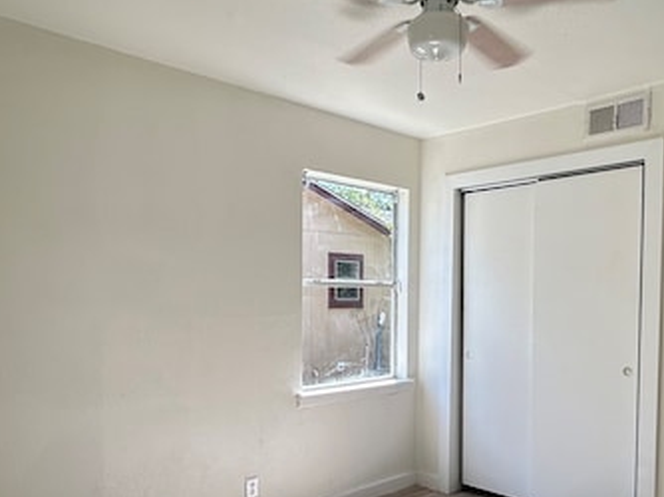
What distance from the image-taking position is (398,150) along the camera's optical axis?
411cm

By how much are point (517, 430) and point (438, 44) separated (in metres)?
2.66

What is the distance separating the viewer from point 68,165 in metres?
2.63

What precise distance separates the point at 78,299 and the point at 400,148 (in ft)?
7.90

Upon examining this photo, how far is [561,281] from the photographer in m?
3.41

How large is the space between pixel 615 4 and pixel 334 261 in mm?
2041

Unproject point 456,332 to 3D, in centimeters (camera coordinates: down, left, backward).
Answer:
(61, -88, -394)

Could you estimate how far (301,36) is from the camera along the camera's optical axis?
8.47ft

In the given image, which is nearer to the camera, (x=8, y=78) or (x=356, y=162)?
(x=8, y=78)

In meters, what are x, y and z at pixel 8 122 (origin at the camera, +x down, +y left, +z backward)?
(-0.50, 1.33, -2.50)

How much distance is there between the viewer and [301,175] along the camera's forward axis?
3.47 m

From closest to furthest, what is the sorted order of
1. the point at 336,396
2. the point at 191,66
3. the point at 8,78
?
the point at 8,78 < the point at 191,66 < the point at 336,396

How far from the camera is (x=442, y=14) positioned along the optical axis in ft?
6.17

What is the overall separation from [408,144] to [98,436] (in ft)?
9.14

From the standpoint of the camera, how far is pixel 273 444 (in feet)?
10.5

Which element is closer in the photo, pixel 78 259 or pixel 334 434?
pixel 78 259

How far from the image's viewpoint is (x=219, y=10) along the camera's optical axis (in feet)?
7.86

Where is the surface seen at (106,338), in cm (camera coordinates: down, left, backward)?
(44, 105, -266)

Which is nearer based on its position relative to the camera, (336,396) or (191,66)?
(191,66)

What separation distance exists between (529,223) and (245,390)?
2.05 m

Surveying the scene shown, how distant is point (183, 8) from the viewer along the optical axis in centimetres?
240

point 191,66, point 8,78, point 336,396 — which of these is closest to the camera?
point 8,78

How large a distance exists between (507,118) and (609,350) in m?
1.56
